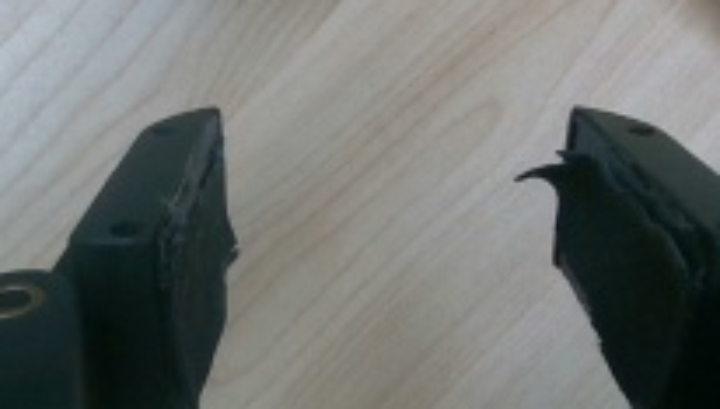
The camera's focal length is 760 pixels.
1. Roughly how far is the surface at column 599, row 249 from the surface at column 508, row 190 in the actual scene, in cm? Roughly is fine.
10
2. Tell me the distance from the viewpoint to the surface at column 630, row 36. Report lengths in cm. Roughly is fine.
20
3. Guess how far the surface at column 508, row 190 is from the lens. Report lengths in cm. Roughly is fine.
20
4. Would you say the surface at column 599, row 249 sits under 20cm away from the camera? Write 1 for yes and 0 for no.
1
5. Find the depth of the surface at column 200, row 19. Report lengths in cm. Roughly is fine.
20
6. Compute the norm of the vector from the surface at column 498, row 351 to the surface at column 200, row 19. Report lengths in cm. Roughly is fine.
12
7. Work out how far the surface at column 498, row 351 is from the camera's viewpoint. Report lengths in cm. Roughly is fine.
20
8. Depth to the surface at column 64, row 124, please. Report lengths in cm. Roughly is fine.
20
